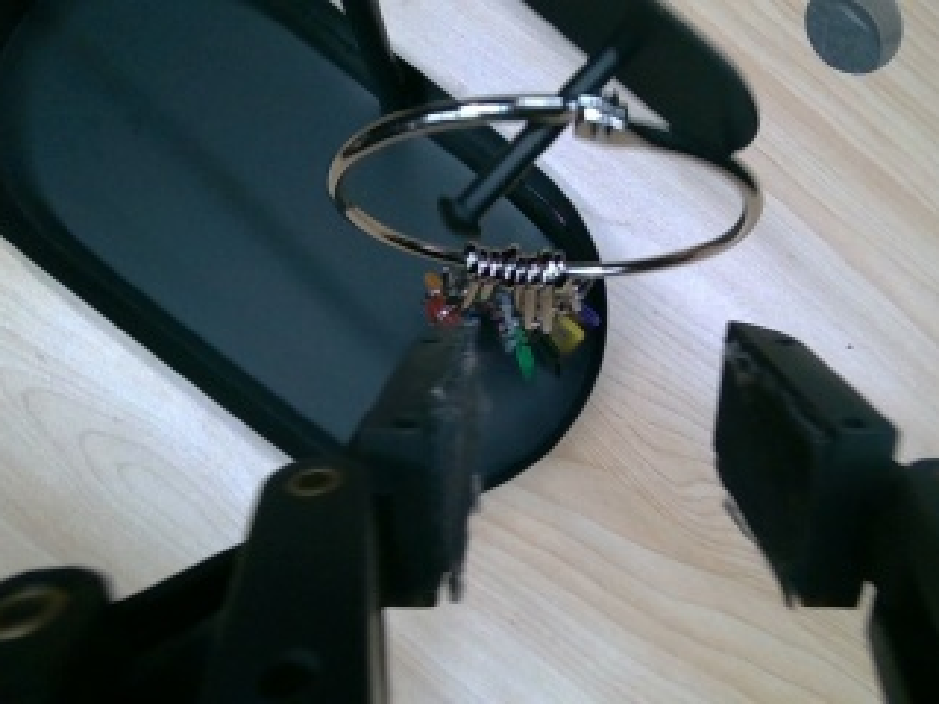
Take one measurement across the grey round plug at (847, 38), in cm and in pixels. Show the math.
Actual span: about 4.6 cm
Endpoints: (808, 38), (899, 38)
Apparent span = 899 - 808 = 91 px
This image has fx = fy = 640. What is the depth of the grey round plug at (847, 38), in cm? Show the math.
Distance from the camera = focal length * actual span / apparent span = 640 * 4.6 / 91 = 32.4 cm
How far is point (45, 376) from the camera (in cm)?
27.1
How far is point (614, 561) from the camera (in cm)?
28.8
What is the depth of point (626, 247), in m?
0.296
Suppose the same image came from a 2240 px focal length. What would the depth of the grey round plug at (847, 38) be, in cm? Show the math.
Distance from the camera = focal length * actual span / apparent span = 2240 * 4.6 / 91 = 113.2 cm
